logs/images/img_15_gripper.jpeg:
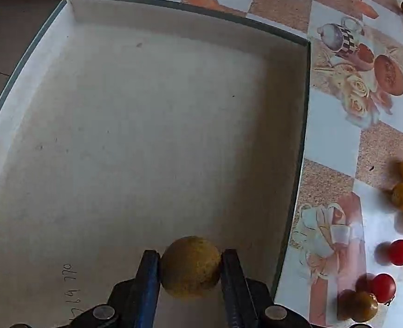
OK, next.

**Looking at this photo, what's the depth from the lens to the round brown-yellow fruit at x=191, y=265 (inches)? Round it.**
4 inches

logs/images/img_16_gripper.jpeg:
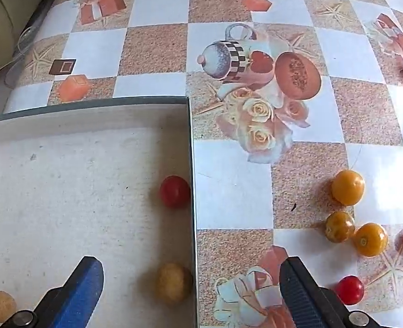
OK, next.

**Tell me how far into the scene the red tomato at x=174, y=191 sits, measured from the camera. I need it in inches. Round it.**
7 inches

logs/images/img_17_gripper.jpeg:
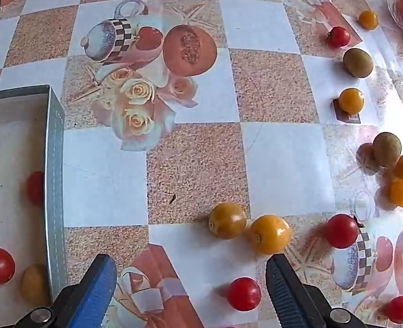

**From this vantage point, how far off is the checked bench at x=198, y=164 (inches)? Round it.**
7 inches

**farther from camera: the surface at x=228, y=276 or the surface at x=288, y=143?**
the surface at x=288, y=143

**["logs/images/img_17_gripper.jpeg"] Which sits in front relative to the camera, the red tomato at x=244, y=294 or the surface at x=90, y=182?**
the red tomato at x=244, y=294

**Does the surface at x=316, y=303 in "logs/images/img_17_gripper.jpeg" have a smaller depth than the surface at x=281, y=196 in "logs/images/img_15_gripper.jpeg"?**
yes

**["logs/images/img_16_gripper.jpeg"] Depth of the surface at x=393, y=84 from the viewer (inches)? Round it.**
9 inches

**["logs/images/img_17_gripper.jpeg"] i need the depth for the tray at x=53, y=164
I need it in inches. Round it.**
6 inches

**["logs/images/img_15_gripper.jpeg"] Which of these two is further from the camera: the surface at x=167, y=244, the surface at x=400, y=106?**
the surface at x=400, y=106

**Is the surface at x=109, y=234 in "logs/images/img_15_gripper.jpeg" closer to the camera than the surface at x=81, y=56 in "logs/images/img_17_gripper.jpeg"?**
yes

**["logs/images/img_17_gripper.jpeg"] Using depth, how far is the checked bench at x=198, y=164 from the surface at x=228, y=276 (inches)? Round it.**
3 inches

